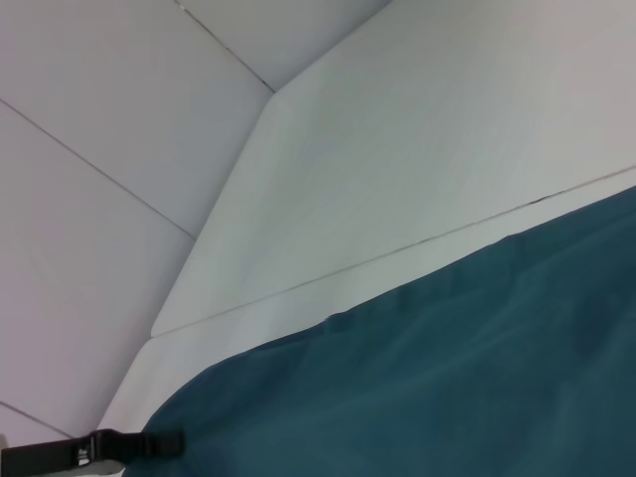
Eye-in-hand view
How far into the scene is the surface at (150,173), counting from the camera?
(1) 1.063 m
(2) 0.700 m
(1)
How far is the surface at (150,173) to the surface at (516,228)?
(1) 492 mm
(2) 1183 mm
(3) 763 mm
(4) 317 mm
(3)
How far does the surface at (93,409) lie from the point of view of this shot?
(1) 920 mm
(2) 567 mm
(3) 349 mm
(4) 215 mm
(1)
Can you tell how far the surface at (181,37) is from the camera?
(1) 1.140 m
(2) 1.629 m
(1)
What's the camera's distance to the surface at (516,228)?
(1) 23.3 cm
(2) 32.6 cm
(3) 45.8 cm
(3)
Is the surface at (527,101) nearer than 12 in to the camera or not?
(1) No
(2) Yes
(1)
